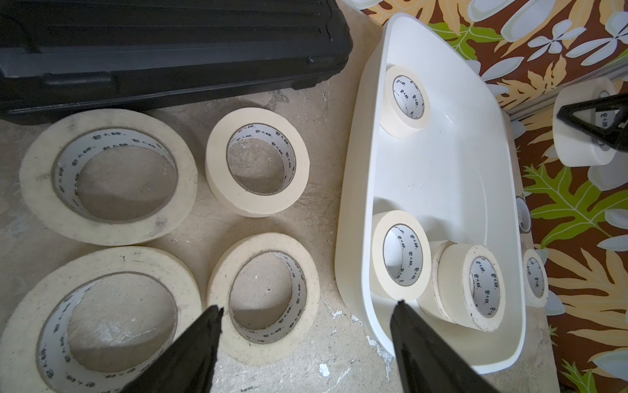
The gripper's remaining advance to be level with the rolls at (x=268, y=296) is 11.5 centimeters.
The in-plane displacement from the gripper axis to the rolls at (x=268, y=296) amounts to 5.1 centimeters to the left and 12.7 centimeters down.
